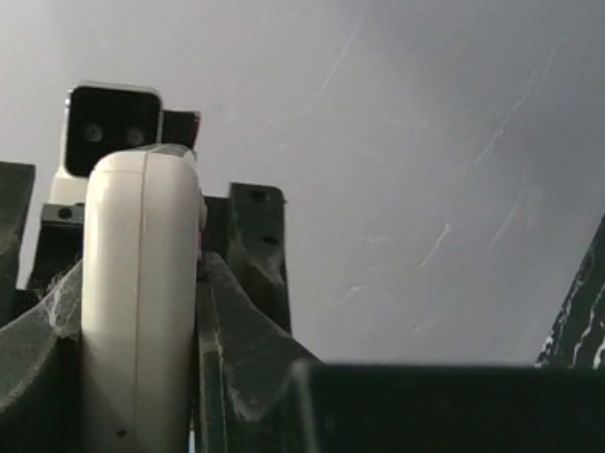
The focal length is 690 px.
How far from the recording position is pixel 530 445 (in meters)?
0.035

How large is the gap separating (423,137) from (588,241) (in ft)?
0.701

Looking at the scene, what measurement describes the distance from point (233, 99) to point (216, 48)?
5.9 centimetres

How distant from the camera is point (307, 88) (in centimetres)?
76.7

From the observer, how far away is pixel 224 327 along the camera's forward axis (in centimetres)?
9.9

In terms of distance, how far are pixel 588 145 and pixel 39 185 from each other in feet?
1.994

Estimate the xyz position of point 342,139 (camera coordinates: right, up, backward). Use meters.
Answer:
(0.041, 0.097, -0.779)

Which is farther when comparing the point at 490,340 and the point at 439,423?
the point at 490,340

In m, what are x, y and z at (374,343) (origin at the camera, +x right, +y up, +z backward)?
(0.077, -0.131, -0.814)

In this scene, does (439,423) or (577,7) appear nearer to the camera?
(439,423)

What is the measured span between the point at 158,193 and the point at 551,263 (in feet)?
2.540

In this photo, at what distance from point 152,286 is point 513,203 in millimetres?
748

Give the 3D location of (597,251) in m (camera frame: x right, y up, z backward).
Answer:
(0.301, -0.024, -0.781)

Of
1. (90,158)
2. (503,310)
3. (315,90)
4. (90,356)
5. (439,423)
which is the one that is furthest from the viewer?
(503,310)

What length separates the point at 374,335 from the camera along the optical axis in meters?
0.813

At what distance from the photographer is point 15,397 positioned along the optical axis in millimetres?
69

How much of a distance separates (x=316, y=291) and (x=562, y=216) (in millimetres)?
281

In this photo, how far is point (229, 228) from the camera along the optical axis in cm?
26.7

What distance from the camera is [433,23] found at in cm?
77.2

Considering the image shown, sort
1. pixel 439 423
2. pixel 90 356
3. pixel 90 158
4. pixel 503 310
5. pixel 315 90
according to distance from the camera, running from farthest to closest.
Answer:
1. pixel 503 310
2. pixel 315 90
3. pixel 90 158
4. pixel 90 356
5. pixel 439 423

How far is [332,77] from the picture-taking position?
0.768m

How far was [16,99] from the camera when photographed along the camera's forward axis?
732mm

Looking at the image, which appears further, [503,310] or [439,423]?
[503,310]
